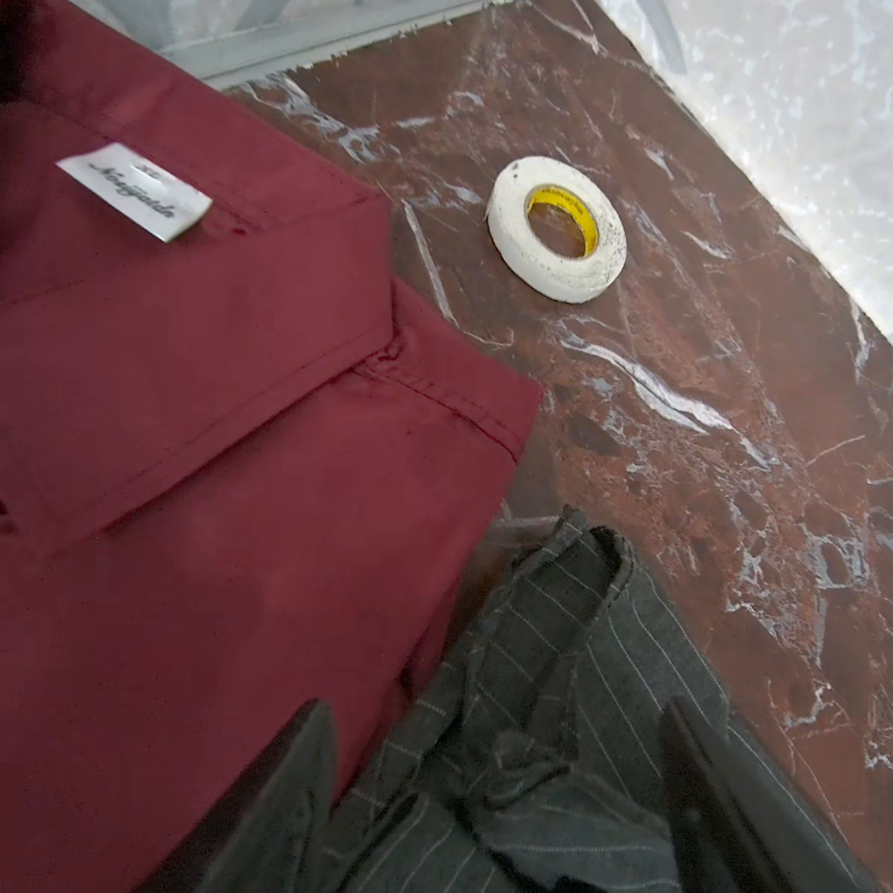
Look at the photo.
The tape roll @ (555,228) is located 22.8 cm from the end effector's fingertips.
